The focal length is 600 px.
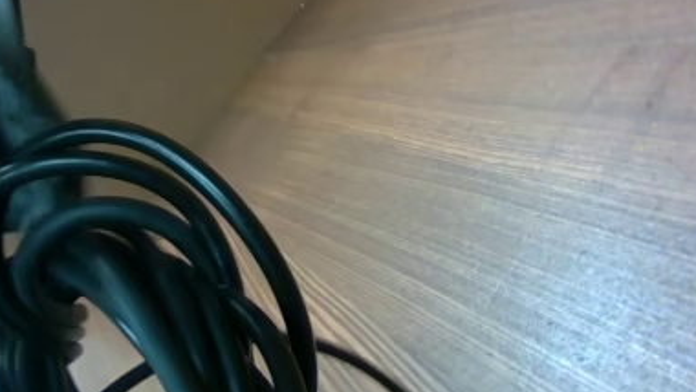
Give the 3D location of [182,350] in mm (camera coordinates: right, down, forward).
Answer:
(-23, 21, 78)

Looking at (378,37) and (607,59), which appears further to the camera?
(378,37)

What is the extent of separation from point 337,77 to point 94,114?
15.15 inches

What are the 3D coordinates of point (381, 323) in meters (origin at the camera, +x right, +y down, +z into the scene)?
(0.020, 0.078, 0.365)

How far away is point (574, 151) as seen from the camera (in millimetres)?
351

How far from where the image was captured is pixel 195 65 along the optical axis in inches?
34.19

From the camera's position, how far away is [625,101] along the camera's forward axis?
0.35 meters

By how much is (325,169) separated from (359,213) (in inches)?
3.88

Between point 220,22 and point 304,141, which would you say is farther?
point 220,22

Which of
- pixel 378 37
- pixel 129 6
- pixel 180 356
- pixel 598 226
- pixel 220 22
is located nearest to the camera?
pixel 180 356

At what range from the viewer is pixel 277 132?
2.219 feet

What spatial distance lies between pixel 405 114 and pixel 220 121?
0.43 meters

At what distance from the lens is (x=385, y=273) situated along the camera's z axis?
393 mm

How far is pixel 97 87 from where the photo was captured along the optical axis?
0.81m

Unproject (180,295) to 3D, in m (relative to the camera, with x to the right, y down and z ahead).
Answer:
(-0.024, 0.014, 0.082)

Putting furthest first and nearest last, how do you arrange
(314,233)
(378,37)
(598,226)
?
(378,37), (314,233), (598,226)

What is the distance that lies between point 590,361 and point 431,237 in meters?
0.14

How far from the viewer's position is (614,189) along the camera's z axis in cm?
31.5

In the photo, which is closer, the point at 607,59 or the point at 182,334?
the point at 182,334

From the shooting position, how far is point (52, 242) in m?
0.09

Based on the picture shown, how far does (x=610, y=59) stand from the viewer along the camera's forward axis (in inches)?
14.86

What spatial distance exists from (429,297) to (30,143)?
0.28m
